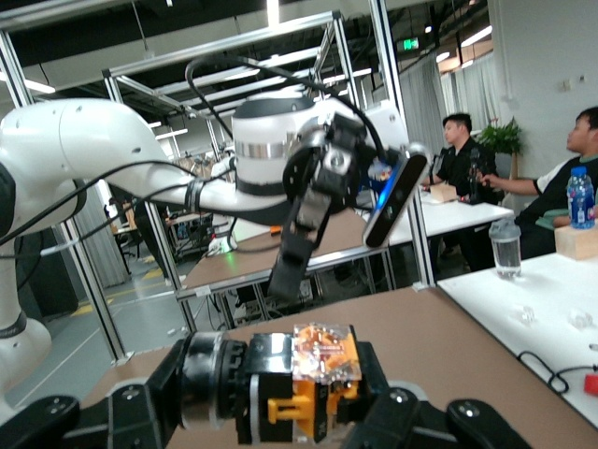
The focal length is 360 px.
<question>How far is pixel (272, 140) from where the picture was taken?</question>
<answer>Pixel (272, 140) appears at a camera distance of 34.9cm.</answer>
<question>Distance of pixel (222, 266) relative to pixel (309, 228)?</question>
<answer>Between pixel (309, 228) and pixel (222, 266), the distance is 200.3cm.</answer>
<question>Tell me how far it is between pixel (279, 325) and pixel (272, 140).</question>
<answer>Pixel (272, 140) lies at a distance from pixel (279, 325) of about 101.2cm.</answer>
